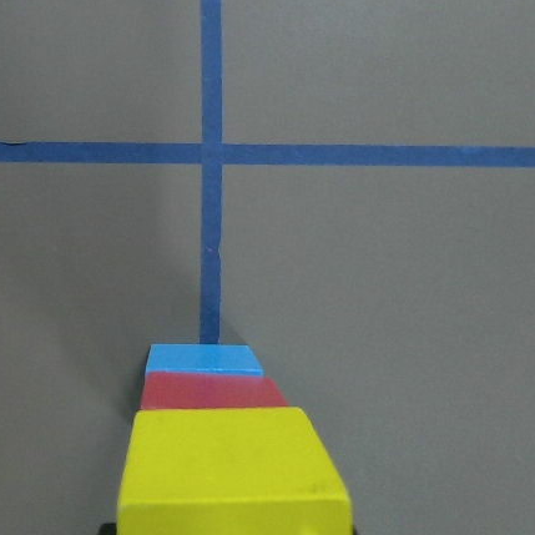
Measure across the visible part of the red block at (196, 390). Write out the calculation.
True size ≈ 4.9 cm
Opposite edges: (144, 390), (278, 390)
Apparent size = 278 − 144 = 134 px
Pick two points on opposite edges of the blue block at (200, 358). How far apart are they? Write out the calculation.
True size ≈ 4.7 cm
Opposite edges: (149, 358), (257, 360)
Apparent size = √((257 − 149)² + (360 − 358)²) = 108 px
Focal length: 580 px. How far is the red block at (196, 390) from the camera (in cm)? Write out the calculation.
Distance = focal length × true size / apparent size = 580 × 4.9 / 134 = 21.2 cm
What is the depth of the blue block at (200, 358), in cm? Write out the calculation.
Distance = focal length × true size / apparent size = 580 × 4.7 / 108 = 25.2 cm
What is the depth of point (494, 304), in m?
0.283
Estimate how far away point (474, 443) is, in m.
0.285
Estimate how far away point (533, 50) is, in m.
0.280
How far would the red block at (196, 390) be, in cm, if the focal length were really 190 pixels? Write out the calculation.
Distance = focal length × true size / apparent size = 190 × 4.9 / 134 = 6.9 cm
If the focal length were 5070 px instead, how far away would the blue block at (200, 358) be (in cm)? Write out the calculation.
Distance = focal length × true size / apparent size = 5070 × 4.7 / 108 = 220.6 cm
